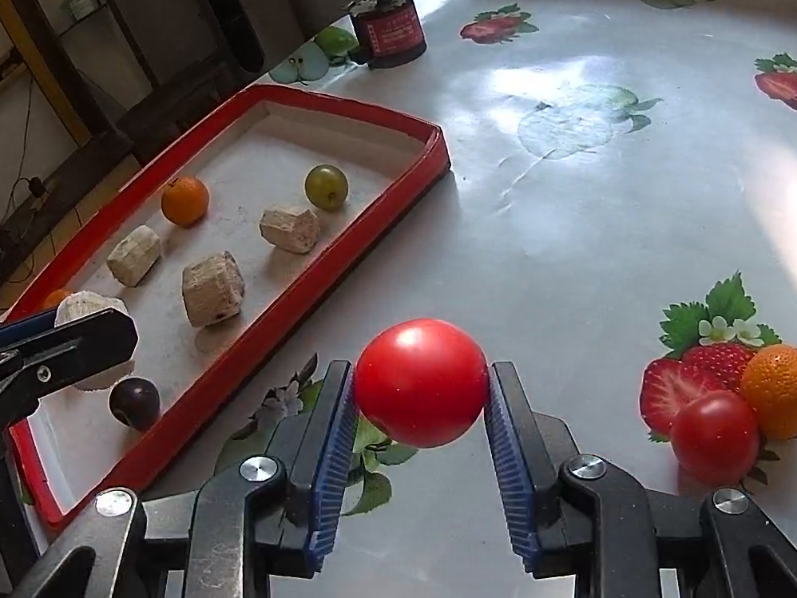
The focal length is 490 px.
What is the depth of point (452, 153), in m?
0.306
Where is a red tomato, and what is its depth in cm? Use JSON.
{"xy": [420, 382], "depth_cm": 10.6}
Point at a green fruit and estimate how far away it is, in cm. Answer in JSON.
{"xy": [327, 184], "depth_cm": 27.6}
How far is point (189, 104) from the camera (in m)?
1.410
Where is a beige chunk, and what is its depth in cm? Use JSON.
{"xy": [212, 284], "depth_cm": 23.3}
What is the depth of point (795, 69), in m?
0.282
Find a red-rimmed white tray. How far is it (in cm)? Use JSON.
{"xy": [255, 147], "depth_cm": 36.6}
